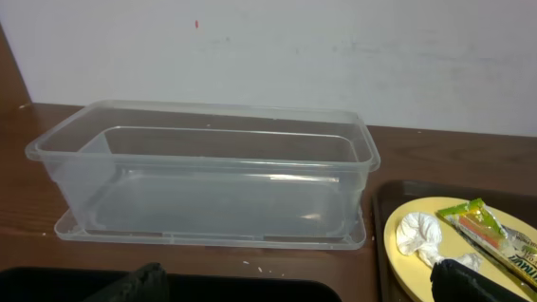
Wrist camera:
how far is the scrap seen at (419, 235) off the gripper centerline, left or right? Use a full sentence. Lining my fingers up with the scrap seen at (419, 235) takes a sideways move of 4.9 inches right.
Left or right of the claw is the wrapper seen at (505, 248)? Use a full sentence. To bring the tool in line with the wrapper seen at (505, 248), nudge it right.
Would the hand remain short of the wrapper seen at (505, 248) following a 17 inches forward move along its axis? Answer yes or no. no
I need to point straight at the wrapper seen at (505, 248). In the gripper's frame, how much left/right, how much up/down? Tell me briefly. The gripper should go 8.7 inches right and 5.8 inches down.
